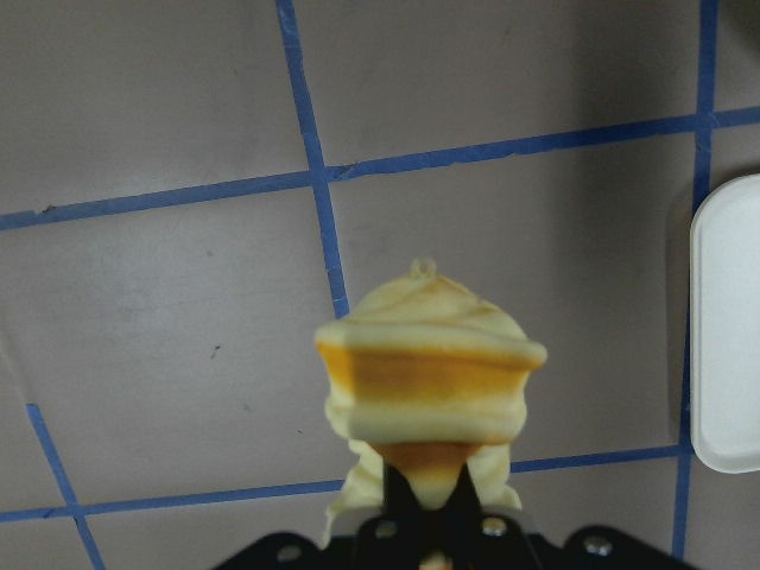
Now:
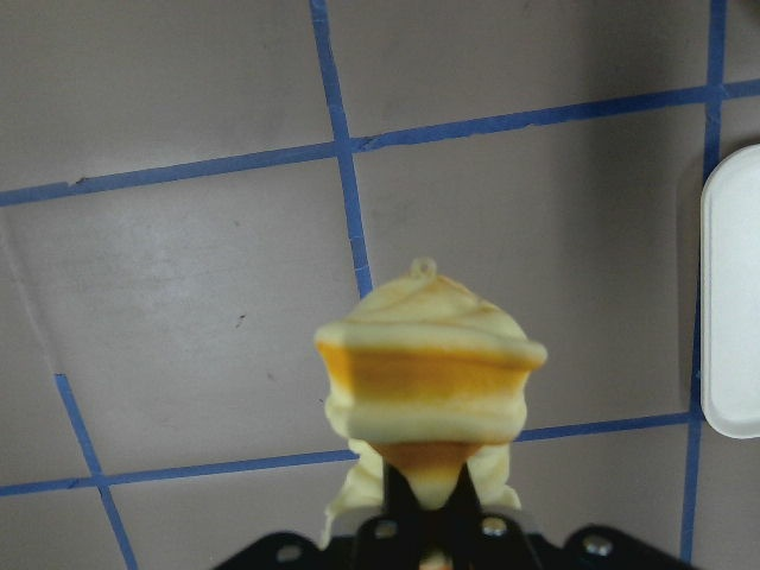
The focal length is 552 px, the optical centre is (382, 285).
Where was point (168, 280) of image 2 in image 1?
[139, 311]
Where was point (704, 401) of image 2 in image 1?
[694, 434]
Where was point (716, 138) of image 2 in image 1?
[706, 168]
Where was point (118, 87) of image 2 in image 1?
[84, 114]
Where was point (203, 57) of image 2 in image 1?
[172, 84]
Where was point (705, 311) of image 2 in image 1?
[695, 345]
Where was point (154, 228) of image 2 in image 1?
[125, 258]
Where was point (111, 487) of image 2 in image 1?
[86, 517]
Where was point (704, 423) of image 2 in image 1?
[694, 456]
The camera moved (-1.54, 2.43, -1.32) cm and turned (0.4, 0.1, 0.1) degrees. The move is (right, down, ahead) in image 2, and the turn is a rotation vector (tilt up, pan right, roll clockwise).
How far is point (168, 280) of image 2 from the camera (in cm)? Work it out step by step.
Match in image 1: (139, 311)
Lens distortion: small
Corrected for the turn = (139, 311) rotated by (-0.4, -0.1, -0.1) degrees = (138, 315)
Shift in y = 315 - 280 = 35 px
Pixels from centre = 315 - 285 = 30 px
Depth = (focal length * move down - pixels from centre * move ahead) / shift = (552 * 2.43 - 30 * (-1.32)) / 35 = (1341.36 - (-39.6)) / 35 = 1380.96 / 35 = 39.5 cm
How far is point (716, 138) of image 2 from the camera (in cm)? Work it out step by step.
Match in image 1: (706, 168)
Lens distortion: small
Corrected for the turn = (706, 168) rotated by (-0.4, -0.1, -0.1) degrees = (704, 172)
Shift in y = 172 - 138 = 34 px
Pixels from centre = 172 - 285 = -113 px
Depth = (focal length * move down - pixels from centre * move ahead) / shift = (552 * 2.43 - (-113) * (-1.32)) / 34 = (1341.36 - 149.16) / 34 = 1192.2 / 34 = 35.1 cm
